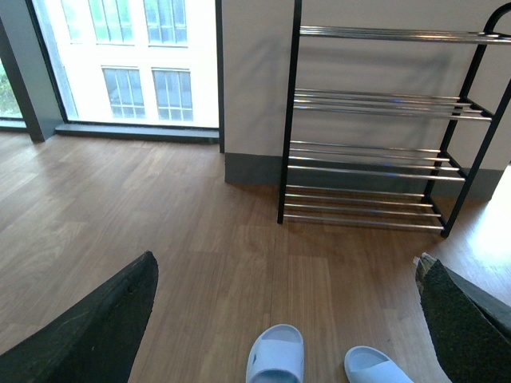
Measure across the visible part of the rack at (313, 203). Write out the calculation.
Actual size ≈ 44.9 cm
Opposite edges: (287, 104), (499, 121)
Size in the image = √((499 − 287)² + (121 − 104)²) = 213 px
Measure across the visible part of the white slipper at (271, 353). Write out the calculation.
Actual size ≈ 10.0 cm
Opposite edges: (250, 353), (303, 353)
Size in the image = 303 − 250 = 53 px
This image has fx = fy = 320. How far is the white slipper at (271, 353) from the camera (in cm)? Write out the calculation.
Depth = focal length × actual size / size in the image = 320 × 10.0 / 53 = 60.4 cm
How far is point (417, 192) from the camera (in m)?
1.07
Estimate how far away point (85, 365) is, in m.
0.07
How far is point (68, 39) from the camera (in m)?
1.56
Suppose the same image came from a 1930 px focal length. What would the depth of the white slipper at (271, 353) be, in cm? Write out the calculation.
Depth = focal length × actual size / size in the image = 1930 × 10.0 / 53 = 364.2 cm
